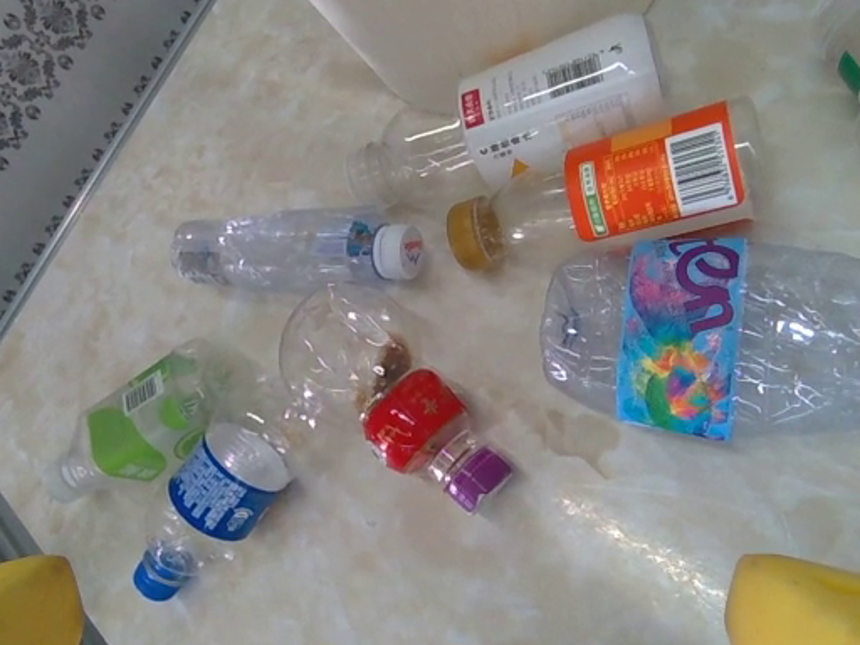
### On a slide of this picture viewed from its reverse side, which way from the orange-labelled bottle at (652,178) is the white-capped bottle at (284,244), right or left?
right

### From the camera's view, does putting your hand on the right side of the orange-labelled bottle at (652,178) and pushing move the orange-labelled bottle at (652,178) toward the green-labelled bottle at (140,425)?
yes

### Would a stick that only spans the distance from the camera to the blue-labelled bottle at (674,333) be long enough to touch the white-capped bottle at (284,244) from the camera?
no

### Imagine looking back at the camera from the far side of the scene. Would the green-labelled bottle at (140,425) be on your left or right compared to the white-capped bottle at (284,244)?
right

### If this photo were placed immediately to the left of another photo, would the blue-labelled bottle at (674,333) be closer to the join than to this photo's outer edge?
yes

